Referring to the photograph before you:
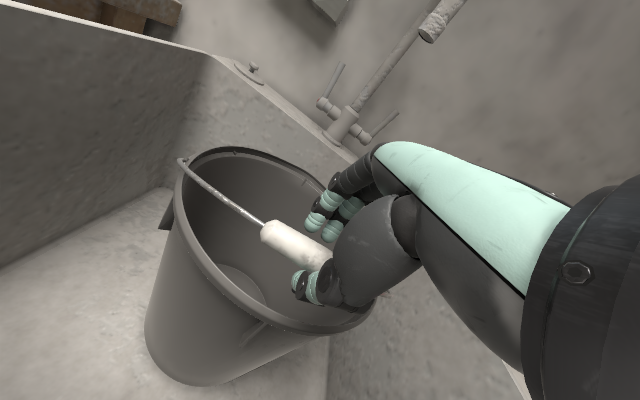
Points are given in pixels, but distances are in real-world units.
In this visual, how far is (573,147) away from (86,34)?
877 millimetres

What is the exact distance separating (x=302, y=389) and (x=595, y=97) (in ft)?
2.737

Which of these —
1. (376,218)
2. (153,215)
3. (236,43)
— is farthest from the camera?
(236,43)

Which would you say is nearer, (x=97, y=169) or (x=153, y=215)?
(x=97, y=169)

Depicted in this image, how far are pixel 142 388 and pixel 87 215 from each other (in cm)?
27.3

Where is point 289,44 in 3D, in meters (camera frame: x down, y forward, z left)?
(-0.342, 0.497, 0.067)

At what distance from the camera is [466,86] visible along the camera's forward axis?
497mm

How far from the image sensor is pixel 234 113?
1.491 ft

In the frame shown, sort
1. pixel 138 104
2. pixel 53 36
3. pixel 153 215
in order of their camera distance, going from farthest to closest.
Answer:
pixel 153 215, pixel 138 104, pixel 53 36

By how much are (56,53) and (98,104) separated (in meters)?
0.073

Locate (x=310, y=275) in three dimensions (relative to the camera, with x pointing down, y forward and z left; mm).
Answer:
(42, 126, 5)

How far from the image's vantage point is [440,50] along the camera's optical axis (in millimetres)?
474

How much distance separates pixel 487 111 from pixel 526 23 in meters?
0.162

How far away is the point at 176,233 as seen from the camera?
20.8cm

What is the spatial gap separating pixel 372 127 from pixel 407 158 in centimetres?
50.3

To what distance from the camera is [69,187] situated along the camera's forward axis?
0.304 meters

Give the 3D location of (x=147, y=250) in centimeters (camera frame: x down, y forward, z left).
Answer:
(9.1, 40.7, 31.0)

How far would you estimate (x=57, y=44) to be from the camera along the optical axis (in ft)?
0.671

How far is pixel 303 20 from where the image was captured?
0.476 meters

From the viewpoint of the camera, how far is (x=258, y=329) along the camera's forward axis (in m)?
0.180

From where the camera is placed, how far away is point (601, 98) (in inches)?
18.95

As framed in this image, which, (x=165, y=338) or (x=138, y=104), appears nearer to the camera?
(x=165, y=338)

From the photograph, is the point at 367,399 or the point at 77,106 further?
the point at 367,399
